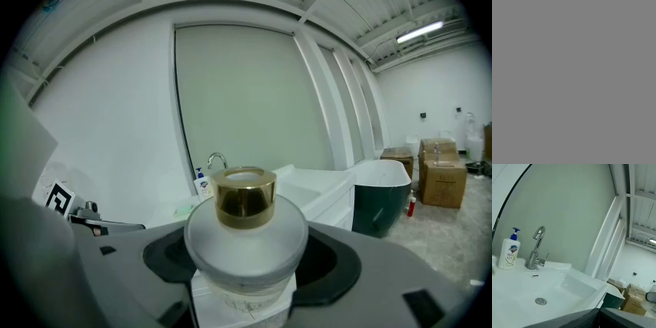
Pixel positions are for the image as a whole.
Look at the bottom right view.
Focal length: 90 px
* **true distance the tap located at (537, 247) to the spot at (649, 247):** 499.6 cm
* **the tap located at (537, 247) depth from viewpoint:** 55.4 cm
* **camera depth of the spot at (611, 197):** 176.3 cm
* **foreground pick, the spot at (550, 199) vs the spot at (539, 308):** the spot at (539, 308)
